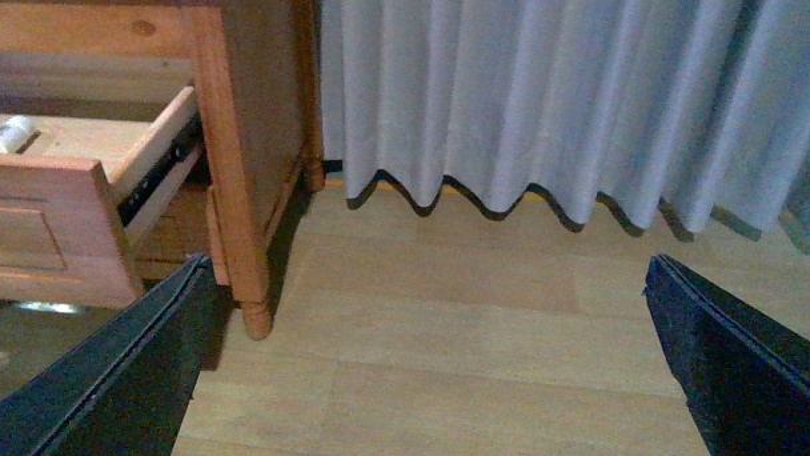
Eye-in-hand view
<question>How far away along the pointing direction is the drawer at <56, 215> from the gripper fingertips?</question>
<answer>21.9cm</answer>
<question>How far across, left or right, is the drawer at <56, 215> from the jaws?</question>
<answer>Left 23.6cm</answer>
